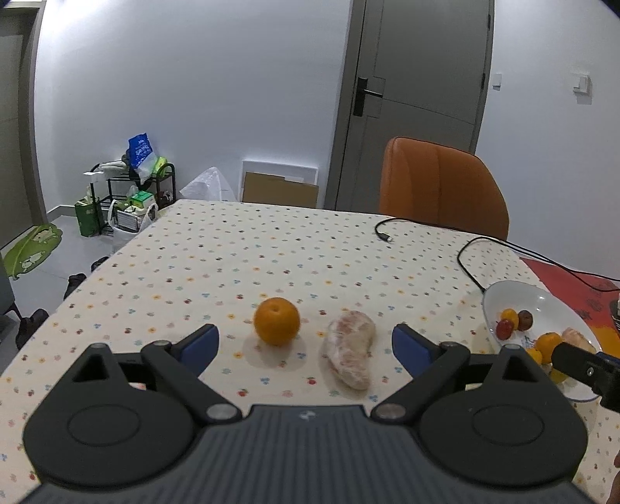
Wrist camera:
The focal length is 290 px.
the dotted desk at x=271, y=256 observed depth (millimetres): 379
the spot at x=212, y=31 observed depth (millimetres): 1242
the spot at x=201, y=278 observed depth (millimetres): 320
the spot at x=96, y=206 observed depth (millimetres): 1627
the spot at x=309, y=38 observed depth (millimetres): 1264
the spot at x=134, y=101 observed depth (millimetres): 1448
